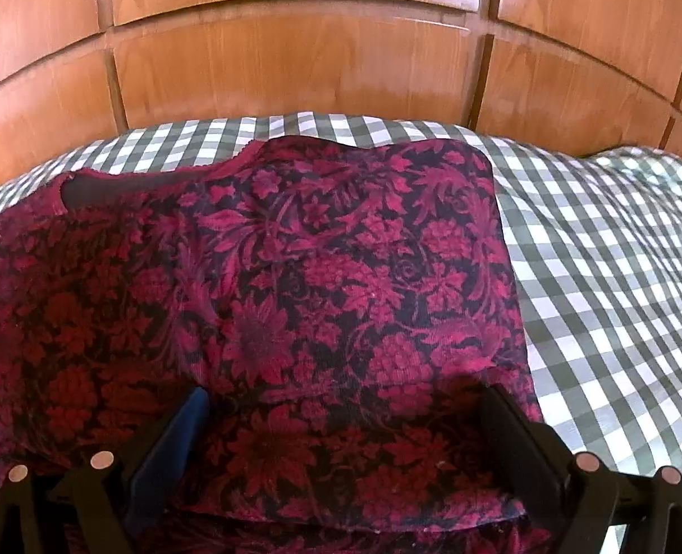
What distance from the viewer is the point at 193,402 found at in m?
0.091

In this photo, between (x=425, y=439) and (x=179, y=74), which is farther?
(x=179, y=74)

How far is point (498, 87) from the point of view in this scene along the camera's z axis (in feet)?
1.157

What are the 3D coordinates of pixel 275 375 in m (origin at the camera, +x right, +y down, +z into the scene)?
(-0.020, 0.030, 0.104)

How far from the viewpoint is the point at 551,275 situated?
18.6 cm

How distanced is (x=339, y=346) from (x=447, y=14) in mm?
358

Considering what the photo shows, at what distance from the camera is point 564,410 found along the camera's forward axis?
12.5 centimetres

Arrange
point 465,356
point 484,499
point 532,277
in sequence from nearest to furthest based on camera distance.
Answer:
point 484,499 → point 465,356 → point 532,277

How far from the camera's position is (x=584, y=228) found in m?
0.227

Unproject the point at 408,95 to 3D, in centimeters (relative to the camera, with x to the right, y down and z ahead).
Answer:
(7.5, -20.5, 35.6)

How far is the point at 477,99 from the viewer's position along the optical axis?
1.182 feet

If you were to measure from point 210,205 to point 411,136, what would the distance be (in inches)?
8.11

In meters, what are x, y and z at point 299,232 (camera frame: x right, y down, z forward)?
(-0.014, -0.016, 0.122)

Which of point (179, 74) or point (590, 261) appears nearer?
point (590, 261)

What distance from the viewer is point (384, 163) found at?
136 millimetres

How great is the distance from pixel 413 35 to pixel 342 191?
11.42 inches

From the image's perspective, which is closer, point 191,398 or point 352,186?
point 191,398

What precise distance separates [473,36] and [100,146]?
1.367 ft

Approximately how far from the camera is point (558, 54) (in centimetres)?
30.8

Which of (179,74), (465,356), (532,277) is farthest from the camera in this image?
(179,74)

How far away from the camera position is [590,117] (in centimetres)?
37.4
